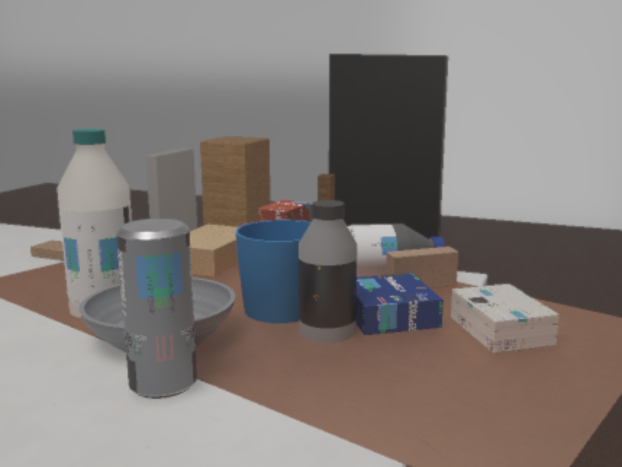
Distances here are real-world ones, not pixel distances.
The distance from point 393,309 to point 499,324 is 10.5 centimetres.
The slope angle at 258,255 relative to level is 87 deg.
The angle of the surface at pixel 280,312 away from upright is 6 deg.
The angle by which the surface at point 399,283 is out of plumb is 90 deg.
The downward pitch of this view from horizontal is 14 deg.
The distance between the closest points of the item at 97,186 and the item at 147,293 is 14.9 centimetres.
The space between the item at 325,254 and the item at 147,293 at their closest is 11.8 centimetres.
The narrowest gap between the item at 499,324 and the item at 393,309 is 2.0 centimetres.
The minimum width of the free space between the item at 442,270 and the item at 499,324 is 9.2 centimetres.
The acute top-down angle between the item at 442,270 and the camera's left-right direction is 16 deg.
